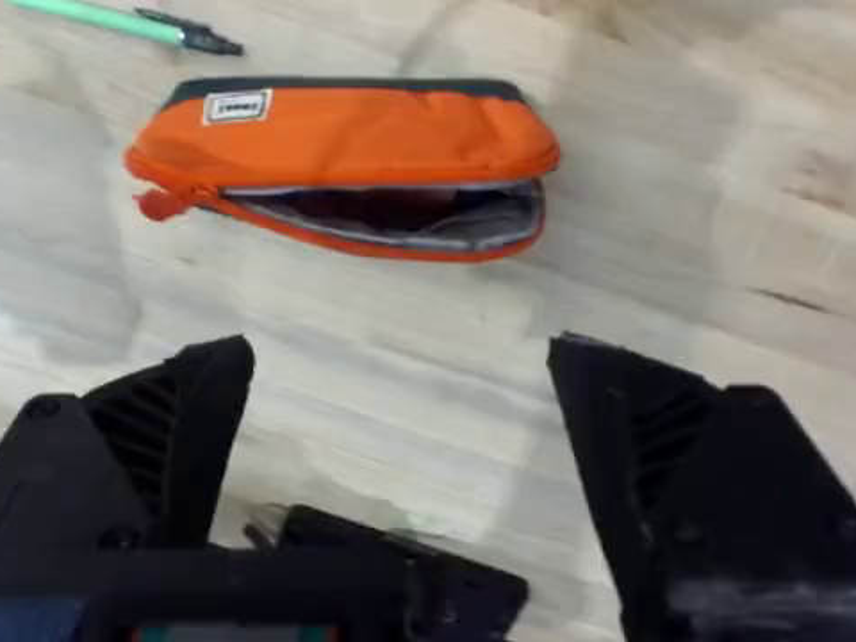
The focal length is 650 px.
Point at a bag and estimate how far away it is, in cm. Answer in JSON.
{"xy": [352, 152], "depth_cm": 30.9}
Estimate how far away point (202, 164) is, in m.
0.326
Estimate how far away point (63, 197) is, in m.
0.433
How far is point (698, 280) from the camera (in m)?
0.404
